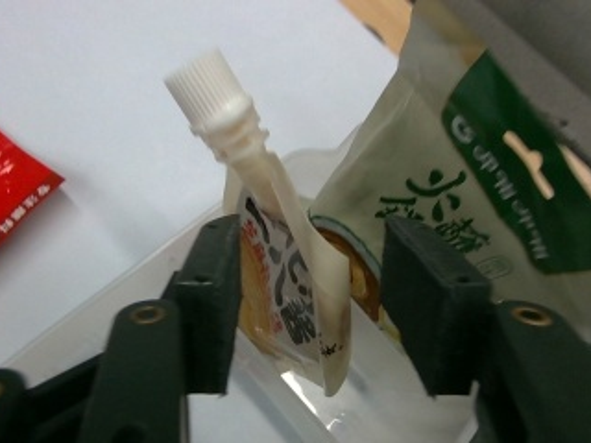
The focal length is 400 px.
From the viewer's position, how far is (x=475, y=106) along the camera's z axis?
14.0 cm

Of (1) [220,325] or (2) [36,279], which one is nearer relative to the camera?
(1) [220,325]

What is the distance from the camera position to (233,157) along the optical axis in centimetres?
8.9

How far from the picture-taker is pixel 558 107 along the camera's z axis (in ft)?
4.174

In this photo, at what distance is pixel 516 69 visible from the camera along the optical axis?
1.295m

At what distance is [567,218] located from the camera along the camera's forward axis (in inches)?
4.92

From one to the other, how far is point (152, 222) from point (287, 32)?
0.636 ft

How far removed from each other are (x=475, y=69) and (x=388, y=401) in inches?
7.31

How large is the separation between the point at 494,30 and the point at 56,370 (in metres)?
1.545

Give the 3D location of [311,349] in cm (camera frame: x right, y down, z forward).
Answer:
(0.5, 4.5, 13.9)

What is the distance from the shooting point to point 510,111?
0.127 m

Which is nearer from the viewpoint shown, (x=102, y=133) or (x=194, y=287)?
(x=194, y=287)

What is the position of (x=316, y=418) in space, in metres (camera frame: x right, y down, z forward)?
(0.012, 0.112, 0.228)

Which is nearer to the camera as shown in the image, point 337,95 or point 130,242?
point 130,242

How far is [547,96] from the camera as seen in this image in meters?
1.279

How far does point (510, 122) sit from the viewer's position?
0.424 feet

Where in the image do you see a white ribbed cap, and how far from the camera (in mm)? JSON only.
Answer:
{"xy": [211, 93], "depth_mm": 97}

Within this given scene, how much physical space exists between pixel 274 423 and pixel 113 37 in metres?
0.285
